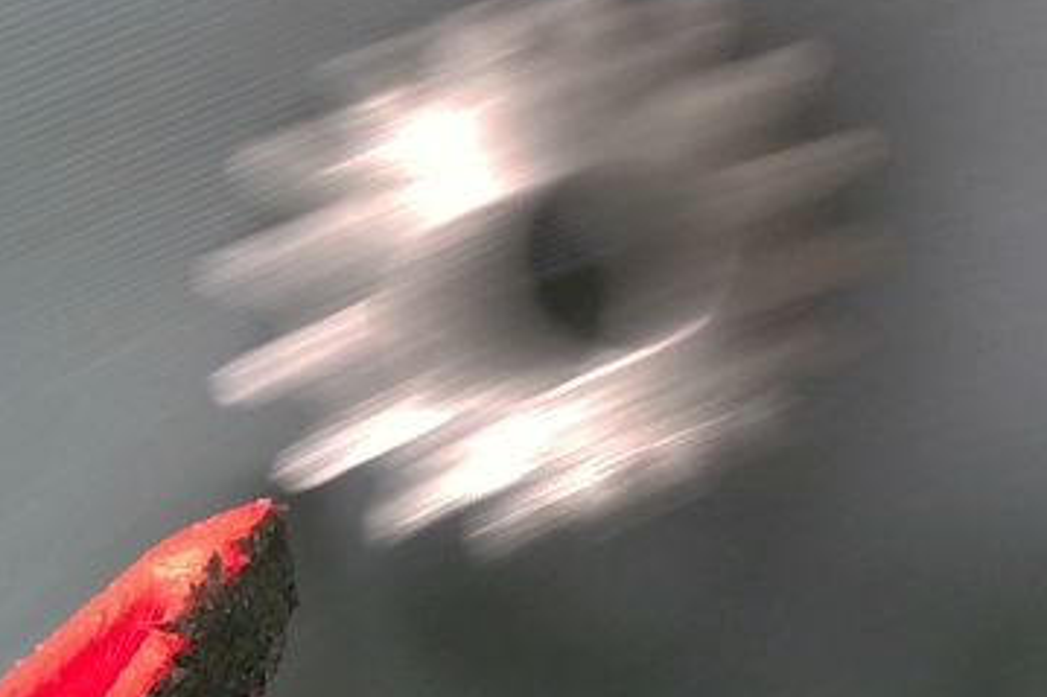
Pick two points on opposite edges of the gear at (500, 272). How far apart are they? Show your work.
Physical size ≈ 6.4 cm
Edges: (218, 375), (876, 136)
Apparent size = √((876 − 218)² + (375 − 136)²) = 700 px
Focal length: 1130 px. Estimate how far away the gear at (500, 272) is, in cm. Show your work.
Depth = focal length × physical size ÷ apparent size = 1130 × 6.4 ÷ 700 = 10.3 cm
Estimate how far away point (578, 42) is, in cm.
9.7
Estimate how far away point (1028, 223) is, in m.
0.11
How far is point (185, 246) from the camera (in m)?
0.10
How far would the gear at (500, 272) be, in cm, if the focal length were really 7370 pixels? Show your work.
Depth = focal length × physical size ÷ apparent size = 7370 × 6.4 ÷ 700 = 67.4 cm
